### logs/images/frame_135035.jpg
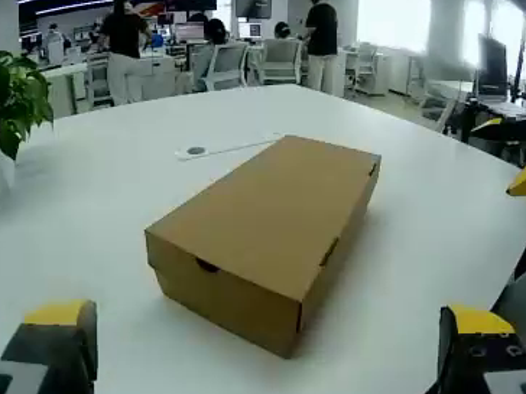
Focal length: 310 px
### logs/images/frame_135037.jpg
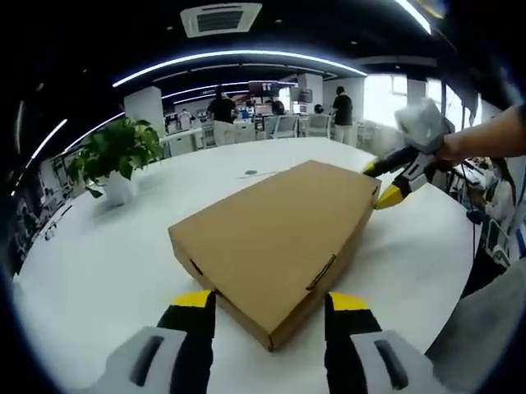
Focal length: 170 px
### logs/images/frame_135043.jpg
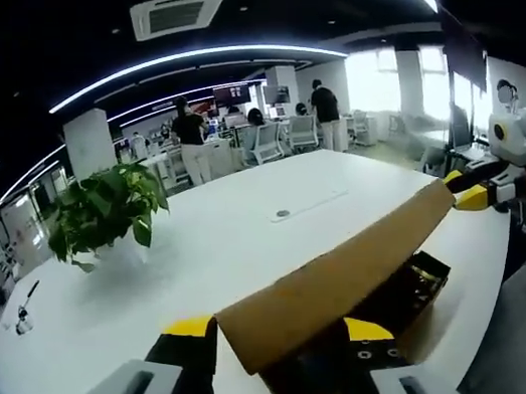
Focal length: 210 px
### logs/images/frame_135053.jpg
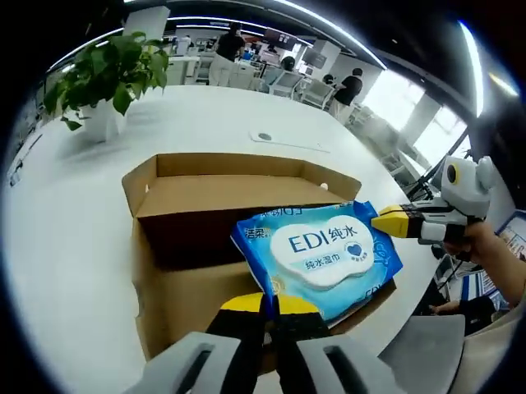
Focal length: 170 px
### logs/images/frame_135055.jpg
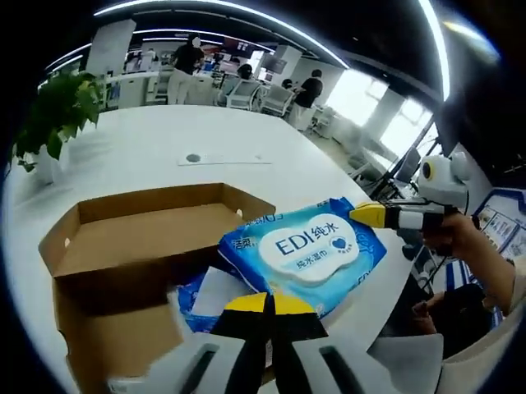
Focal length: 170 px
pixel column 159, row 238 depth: 7in
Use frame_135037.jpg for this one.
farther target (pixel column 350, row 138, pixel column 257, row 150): pixel column 350, row 138
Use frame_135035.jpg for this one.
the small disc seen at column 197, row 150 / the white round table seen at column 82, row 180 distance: 10in
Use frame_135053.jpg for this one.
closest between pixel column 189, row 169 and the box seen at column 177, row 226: the box seen at column 177, row 226
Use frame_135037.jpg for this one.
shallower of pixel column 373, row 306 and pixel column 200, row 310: pixel column 200, row 310
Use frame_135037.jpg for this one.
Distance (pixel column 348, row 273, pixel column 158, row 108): 240in
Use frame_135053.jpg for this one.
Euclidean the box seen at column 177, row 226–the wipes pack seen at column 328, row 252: 6in
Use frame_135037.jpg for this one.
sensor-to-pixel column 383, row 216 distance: 13in
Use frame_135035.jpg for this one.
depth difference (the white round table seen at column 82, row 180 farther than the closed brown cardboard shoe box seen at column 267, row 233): 10in
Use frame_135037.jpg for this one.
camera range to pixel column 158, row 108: 149in
